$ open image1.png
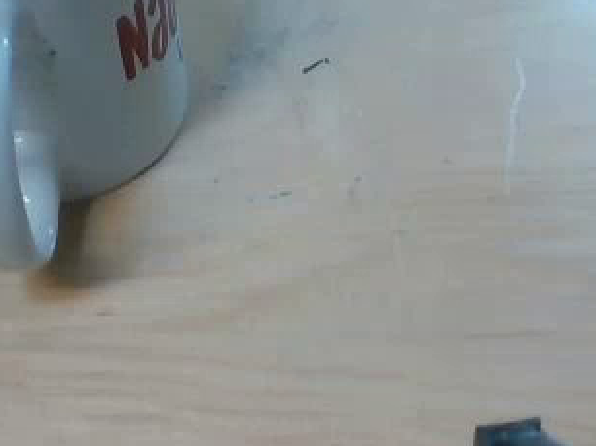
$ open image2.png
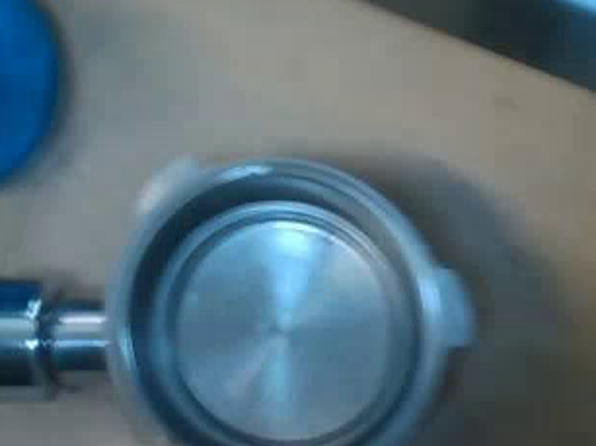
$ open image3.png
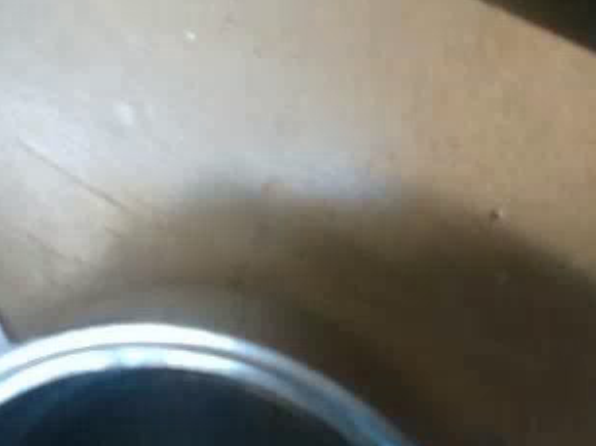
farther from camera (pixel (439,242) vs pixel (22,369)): pixel (439,242)
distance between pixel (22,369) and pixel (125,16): 4.3cm
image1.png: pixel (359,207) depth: 34.0cm
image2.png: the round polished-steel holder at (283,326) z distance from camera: 22.6cm
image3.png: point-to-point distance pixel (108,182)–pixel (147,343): 3.5cm
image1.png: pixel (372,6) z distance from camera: 38.8cm
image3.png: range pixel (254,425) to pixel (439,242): 2.8cm
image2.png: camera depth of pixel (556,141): 24.1cm
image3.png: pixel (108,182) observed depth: 13.2cm
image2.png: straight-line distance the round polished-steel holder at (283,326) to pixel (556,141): 6.6cm
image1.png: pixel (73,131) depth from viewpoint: 31.6cm
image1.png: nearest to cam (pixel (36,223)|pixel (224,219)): pixel (36,223)
